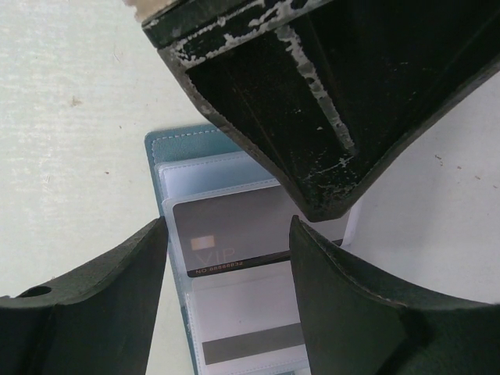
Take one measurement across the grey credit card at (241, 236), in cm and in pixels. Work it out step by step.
Real size ≈ 4.0 cm
Opposite edges: (234, 193), (247, 267)
Apparent size = √((247 - 234)² + (267 - 193)²) = 75 px
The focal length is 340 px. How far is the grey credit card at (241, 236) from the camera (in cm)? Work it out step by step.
Distance from the camera = focal length × real size / apparent size = 340 × 4.0 / 75 = 18.1 cm
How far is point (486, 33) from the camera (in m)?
0.061
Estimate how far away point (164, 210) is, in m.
0.166
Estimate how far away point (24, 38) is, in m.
0.148
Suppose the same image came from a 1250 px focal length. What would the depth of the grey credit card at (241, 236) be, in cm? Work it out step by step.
Distance from the camera = focal length × real size / apparent size = 1250 × 4.0 / 75 = 66.7 cm
